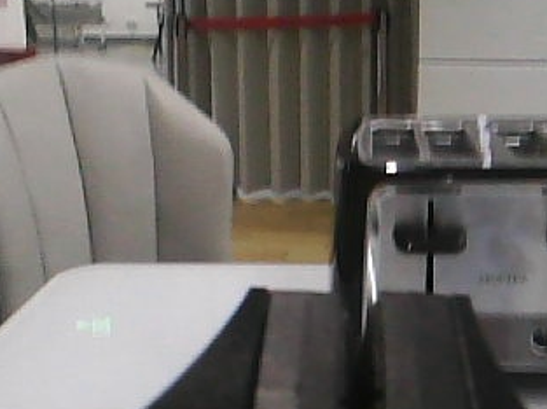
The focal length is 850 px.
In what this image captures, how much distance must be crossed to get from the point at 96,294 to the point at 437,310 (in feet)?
2.66

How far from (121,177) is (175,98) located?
0.611ft

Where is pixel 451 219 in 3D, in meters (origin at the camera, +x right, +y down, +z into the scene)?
(0.133, 0.011, 0.630)

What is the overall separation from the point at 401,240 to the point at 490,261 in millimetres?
70

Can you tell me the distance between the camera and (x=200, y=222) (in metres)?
1.68

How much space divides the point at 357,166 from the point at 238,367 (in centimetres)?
54.8

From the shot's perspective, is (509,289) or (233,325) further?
(509,289)

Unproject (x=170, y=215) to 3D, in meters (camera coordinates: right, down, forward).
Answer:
(-0.198, 0.021, 1.689)

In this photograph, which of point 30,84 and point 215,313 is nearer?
point 215,313

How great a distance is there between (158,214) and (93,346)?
0.93 meters

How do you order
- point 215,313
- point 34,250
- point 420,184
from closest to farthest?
point 420,184 → point 215,313 → point 34,250

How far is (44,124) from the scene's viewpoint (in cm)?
160.0

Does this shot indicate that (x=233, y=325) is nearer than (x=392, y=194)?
Yes

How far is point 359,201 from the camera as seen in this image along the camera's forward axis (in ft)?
2.09

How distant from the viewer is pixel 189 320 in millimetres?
822

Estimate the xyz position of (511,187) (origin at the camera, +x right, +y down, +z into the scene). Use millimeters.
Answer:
(175, -12, 619)

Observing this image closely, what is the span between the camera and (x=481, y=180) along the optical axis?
62.3 centimetres

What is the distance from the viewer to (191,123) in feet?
5.48

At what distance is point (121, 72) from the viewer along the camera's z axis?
1.69 m

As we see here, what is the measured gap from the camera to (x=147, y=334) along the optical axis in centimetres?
79.3

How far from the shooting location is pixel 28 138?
157.5cm

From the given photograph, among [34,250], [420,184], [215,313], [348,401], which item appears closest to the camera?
[348,401]
